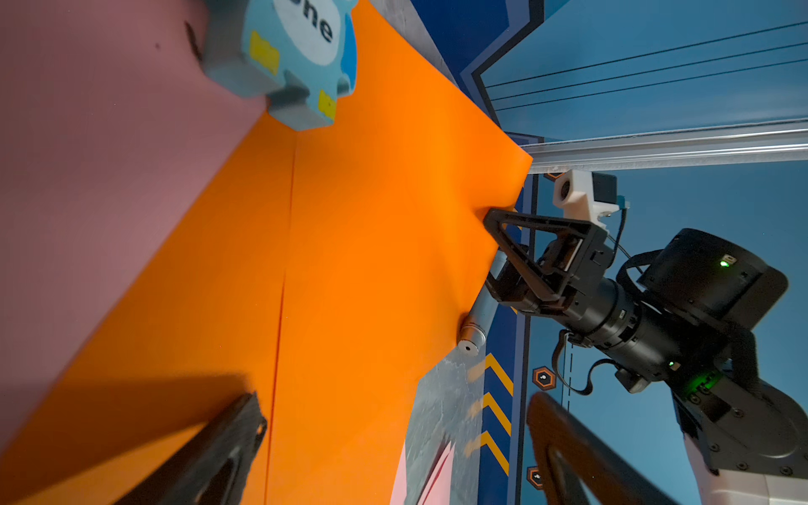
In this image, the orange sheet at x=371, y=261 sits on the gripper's left.
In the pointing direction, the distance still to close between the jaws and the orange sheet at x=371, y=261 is 7.1 centimeters.
